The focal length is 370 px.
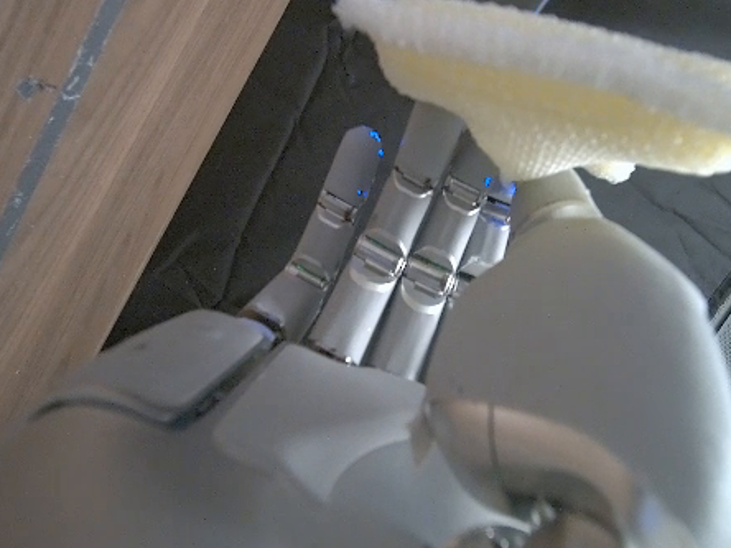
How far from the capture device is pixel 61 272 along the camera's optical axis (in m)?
0.40

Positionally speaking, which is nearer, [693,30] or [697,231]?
[693,30]

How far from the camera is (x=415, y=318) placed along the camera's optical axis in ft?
0.37

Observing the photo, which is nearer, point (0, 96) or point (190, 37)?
point (0, 96)

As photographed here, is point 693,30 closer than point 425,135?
No

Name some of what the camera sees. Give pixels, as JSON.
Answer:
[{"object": "sponge", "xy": [575, 92]}]

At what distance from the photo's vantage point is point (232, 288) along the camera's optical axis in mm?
589

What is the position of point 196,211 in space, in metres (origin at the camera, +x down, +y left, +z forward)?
(-0.081, 0.232, 0.557)

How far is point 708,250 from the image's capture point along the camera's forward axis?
56.3cm

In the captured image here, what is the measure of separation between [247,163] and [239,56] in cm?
12.3

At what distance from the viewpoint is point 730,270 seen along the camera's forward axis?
0.57 m

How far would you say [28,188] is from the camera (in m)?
0.30

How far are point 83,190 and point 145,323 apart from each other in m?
0.29

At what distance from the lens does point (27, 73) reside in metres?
0.26

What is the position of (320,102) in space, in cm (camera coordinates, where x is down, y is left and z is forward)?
(-21.9, 5.8, 52.4)

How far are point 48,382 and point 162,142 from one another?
0.31m

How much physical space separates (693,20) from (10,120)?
775 millimetres

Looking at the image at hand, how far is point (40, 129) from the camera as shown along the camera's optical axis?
286 millimetres
